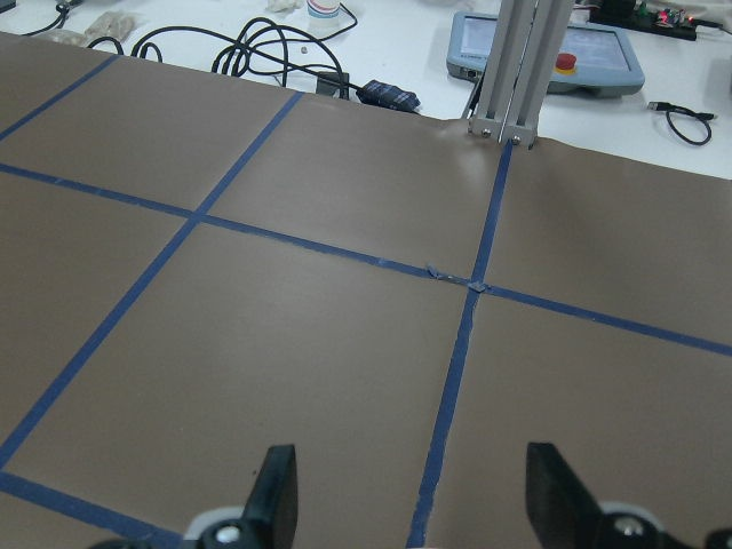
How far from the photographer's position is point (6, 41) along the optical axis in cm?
66.9

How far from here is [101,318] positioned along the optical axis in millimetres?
382

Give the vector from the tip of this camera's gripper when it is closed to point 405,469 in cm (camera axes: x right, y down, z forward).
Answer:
(0.9, 5.8, 15.8)

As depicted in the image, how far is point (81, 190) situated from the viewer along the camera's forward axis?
478mm

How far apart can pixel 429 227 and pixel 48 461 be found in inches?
12.88

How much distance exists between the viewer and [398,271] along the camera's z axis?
0.431m

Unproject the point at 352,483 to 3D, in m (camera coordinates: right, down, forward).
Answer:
(-0.010, 0.121, 0.311)

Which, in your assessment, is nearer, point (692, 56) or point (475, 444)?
point (475, 444)

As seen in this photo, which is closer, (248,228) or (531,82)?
(248,228)

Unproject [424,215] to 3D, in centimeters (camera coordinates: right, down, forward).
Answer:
(5.1, -5.5, 48.1)

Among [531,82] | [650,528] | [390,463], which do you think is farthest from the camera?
[531,82]

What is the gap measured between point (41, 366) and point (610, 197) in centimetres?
49.9

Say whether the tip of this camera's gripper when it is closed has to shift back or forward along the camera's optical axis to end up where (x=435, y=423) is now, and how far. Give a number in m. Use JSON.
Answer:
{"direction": "forward", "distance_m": 0.180}

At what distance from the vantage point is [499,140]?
0.557 m

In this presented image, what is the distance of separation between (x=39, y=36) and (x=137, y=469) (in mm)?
823

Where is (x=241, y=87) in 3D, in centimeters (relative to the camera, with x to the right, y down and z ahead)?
(-14.9, -22.1, 62.0)

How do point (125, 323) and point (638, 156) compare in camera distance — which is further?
point (638, 156)

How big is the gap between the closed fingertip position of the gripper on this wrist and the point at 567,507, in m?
0.052

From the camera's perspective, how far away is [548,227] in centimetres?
47.8

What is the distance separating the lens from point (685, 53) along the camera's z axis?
3.074 ft

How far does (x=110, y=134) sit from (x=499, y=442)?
47.3 cm

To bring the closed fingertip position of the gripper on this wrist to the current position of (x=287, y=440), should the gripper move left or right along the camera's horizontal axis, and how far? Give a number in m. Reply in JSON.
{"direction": "left", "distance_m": 0.063}

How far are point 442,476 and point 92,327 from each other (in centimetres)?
26.1

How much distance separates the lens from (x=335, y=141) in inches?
21.80

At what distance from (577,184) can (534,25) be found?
154mm

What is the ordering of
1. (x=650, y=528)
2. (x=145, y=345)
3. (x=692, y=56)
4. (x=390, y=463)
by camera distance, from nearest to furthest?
(x=650, y=528) < (x=390, y=463) < (x=145, y=345) < (x=692, y=56)

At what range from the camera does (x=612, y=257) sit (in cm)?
45.6
